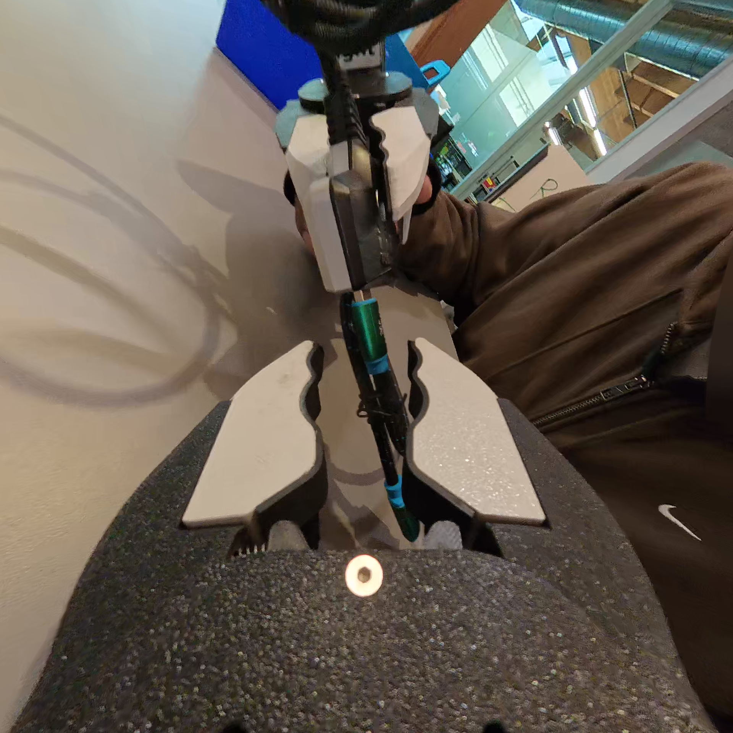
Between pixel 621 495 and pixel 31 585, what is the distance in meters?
0.345

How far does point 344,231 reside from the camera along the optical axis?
113mm

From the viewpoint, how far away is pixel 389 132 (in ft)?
0.529

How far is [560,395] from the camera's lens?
311 mm

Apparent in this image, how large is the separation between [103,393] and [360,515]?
5.33 inches

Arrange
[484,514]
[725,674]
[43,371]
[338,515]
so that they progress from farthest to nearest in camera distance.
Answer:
[725,674] → [338,515] → [43,371] → [484,514]

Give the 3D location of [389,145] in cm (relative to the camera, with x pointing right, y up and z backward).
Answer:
(1.1, 11.0, -15.3)

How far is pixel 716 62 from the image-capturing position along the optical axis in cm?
205.7

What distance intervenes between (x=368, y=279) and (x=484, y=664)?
0.111m

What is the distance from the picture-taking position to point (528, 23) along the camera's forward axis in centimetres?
370.0

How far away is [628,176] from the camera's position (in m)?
1.944

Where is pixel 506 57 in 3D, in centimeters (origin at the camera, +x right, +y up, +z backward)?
(173.7, 383.2, -380.8)

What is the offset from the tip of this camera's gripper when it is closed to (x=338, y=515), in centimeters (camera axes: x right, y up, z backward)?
(-1.4, -9.0, -2.1)

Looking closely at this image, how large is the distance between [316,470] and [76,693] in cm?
4.5

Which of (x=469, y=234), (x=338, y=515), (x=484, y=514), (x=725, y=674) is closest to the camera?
(x=484, y=514)

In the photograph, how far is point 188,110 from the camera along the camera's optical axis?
0.253 meters

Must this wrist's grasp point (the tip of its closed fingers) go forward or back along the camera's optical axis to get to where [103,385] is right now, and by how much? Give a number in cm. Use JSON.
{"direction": "back", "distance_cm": 2.4}

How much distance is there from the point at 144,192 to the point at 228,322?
9.2 cm

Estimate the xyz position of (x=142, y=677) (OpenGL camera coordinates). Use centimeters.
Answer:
(-2.9, -4.0, -4.0)

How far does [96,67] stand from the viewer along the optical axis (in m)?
0.203

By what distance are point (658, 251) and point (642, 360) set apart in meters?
0.116

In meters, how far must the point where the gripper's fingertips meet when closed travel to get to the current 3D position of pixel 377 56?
0.207

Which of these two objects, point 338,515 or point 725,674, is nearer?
point 338,515

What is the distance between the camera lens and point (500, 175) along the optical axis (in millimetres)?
3664

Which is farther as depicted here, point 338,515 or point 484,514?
point 338,515

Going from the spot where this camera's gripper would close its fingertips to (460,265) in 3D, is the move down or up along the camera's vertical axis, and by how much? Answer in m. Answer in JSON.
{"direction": "up", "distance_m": 0.122}
